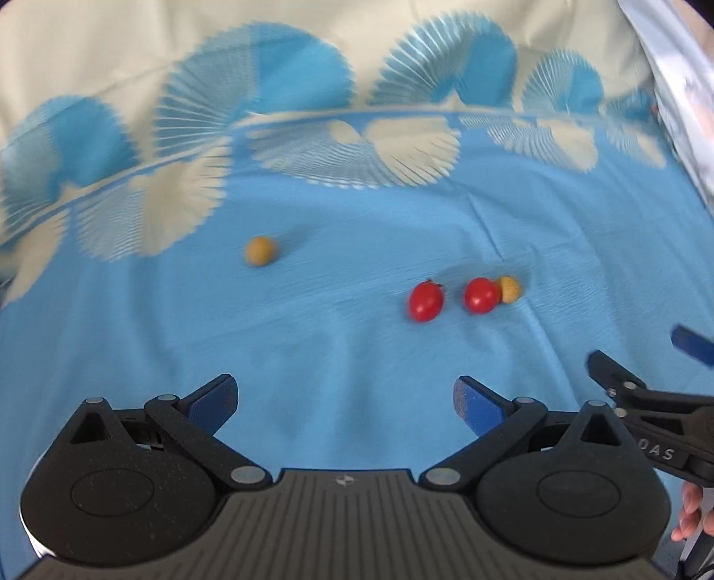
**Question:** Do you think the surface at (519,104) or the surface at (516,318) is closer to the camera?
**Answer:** the surface at (516,318)

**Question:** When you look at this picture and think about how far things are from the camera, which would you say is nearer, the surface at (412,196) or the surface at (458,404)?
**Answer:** the surface at (458,404)

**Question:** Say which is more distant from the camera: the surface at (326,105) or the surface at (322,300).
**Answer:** the surface at (326,105)

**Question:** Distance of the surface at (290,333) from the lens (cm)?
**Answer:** roughly 26.3 cm

